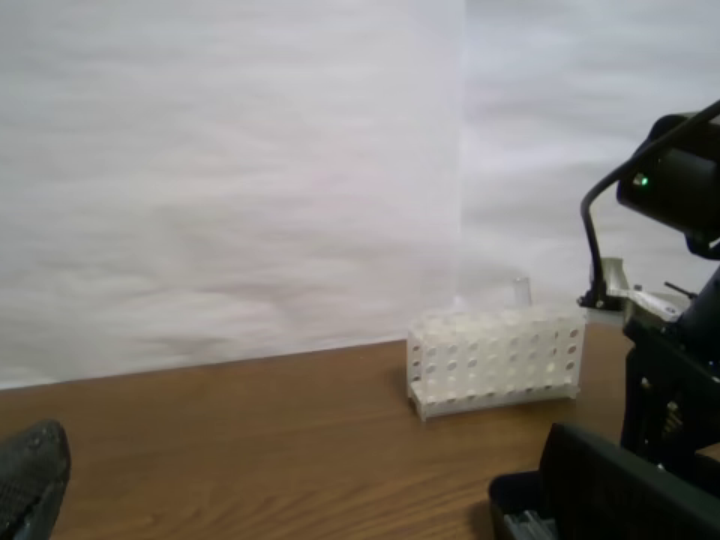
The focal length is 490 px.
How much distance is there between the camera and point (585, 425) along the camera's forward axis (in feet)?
1.698

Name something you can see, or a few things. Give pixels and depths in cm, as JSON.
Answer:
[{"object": "single tube", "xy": [522, 288], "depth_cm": 71.3}]

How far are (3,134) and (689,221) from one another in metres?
0.631

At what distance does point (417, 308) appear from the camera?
691 millimetres

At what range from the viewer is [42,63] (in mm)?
488

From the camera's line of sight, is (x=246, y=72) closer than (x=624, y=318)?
No

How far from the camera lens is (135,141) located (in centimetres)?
53.4

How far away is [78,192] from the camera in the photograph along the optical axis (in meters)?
0.536

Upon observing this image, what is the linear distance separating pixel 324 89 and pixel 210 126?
5.52 inches

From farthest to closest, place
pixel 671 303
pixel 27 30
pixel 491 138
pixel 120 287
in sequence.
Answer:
pixel 491 138
pixel 120 287
pixel 27 30
pixel 671 303

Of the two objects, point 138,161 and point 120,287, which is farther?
point 120,287

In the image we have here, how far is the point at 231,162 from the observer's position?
567 mm

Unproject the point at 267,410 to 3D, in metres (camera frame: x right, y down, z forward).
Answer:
(-0.106, 0.161, 0.550)

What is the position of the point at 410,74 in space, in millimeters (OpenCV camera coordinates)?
(58, -232, 587)

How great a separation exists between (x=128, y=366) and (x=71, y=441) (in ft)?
0.453

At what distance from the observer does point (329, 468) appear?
457 millimetres

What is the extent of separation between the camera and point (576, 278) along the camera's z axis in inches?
29.21

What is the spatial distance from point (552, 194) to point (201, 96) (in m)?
0.472
